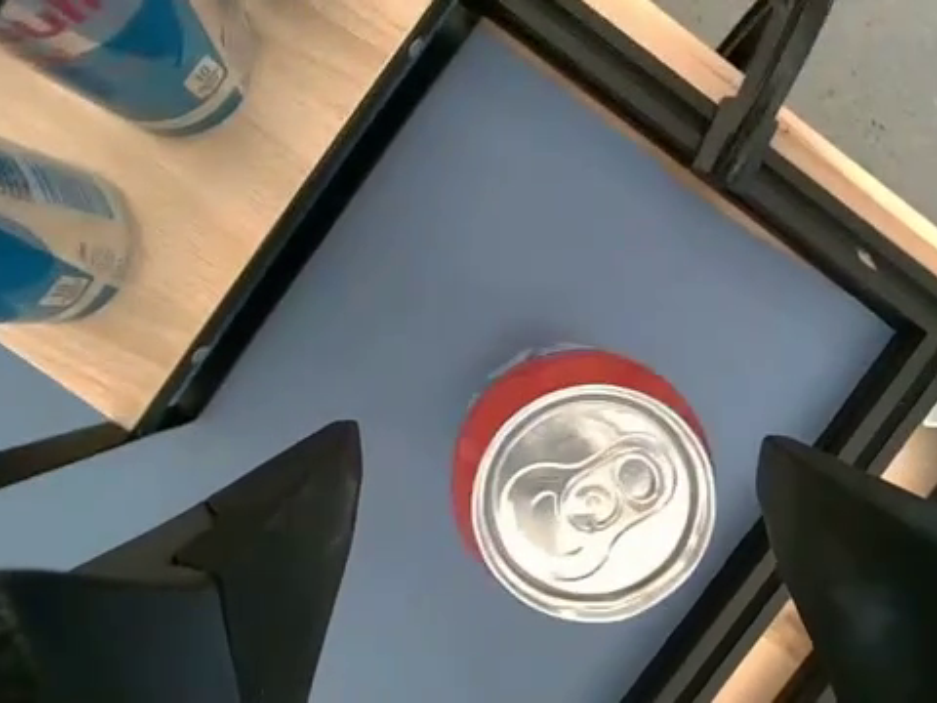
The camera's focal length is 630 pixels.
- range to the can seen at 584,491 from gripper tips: 0.029 m
